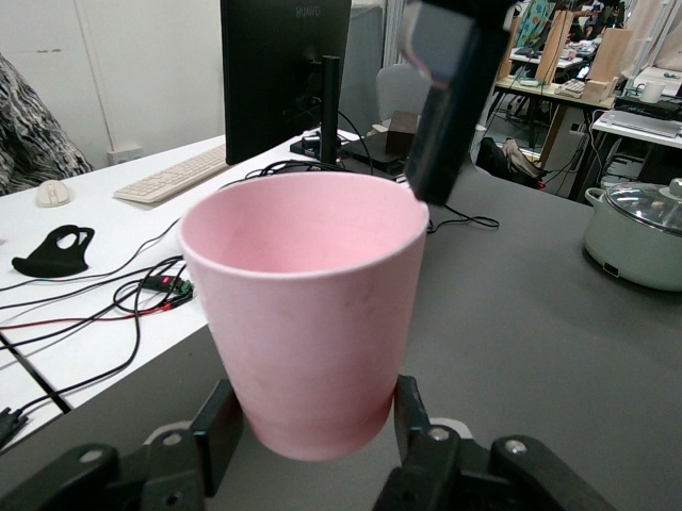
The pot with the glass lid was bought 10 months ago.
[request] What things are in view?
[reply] Cup, monitor, keyboard, mouse, cables, pot with a glass lid, black mask
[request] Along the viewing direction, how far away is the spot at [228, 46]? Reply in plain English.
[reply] That's 700 mm.
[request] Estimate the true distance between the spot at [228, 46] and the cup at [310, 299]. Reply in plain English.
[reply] Somewhere around 740 mm.
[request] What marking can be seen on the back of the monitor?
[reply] The back of the monitor has the brand name HUAWEI on it.
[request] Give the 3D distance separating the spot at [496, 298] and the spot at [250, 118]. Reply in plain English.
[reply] Looks like 592 mm.
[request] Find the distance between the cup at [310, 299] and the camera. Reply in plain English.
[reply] The depth is 91 mm.
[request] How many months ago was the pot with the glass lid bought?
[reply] The pot was bought 10 months ago.
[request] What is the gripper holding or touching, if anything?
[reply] A pink cup
